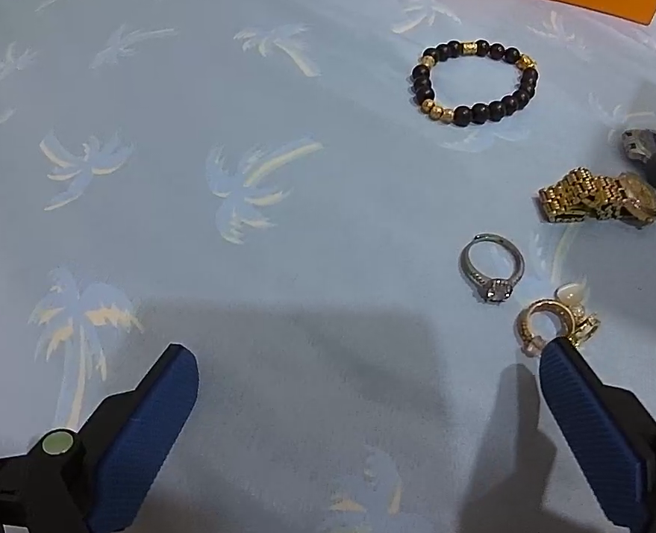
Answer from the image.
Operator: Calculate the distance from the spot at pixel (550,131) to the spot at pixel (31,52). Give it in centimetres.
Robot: Measured point to point, the spot at pixel (550,131) and the spot at pixel (31,52) are 29.2 cm apart.
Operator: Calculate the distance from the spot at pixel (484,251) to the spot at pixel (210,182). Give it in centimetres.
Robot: Measured point to point, the spot at pixel (484,251) and the spot at pixel (210,182) are 9.7 cm apart.
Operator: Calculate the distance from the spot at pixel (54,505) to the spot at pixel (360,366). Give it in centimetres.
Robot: Measured point to point, the spot at pixel (54,505) and the spot at pixel (360,366) are 8.6 cm apart.
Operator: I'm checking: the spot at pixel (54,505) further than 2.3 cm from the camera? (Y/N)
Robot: Y
